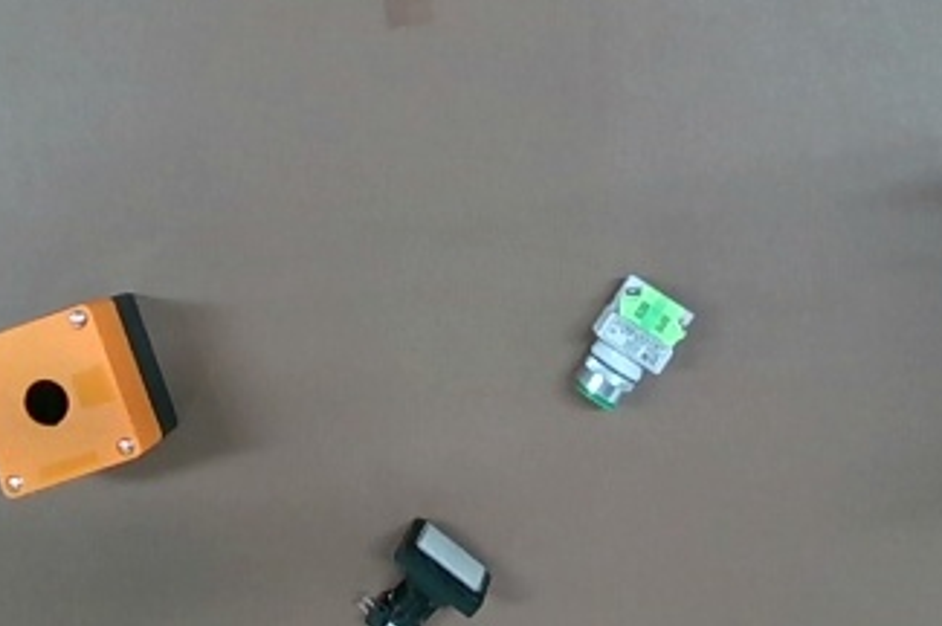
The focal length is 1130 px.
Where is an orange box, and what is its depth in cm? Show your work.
Position in the image: (68, 395)
Endpoints: (41, 317), (92, 471)
Apparent size = √((92 − 41)² + (471 − 317)²) = 162 px
Actual size ≈ 7.6 cm
Depth = focal length × actual size / apparent size = 1130 × 7.6 / 162 = 53.0 cm
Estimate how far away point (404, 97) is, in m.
0.573
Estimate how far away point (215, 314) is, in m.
0.587
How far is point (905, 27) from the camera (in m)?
0.561
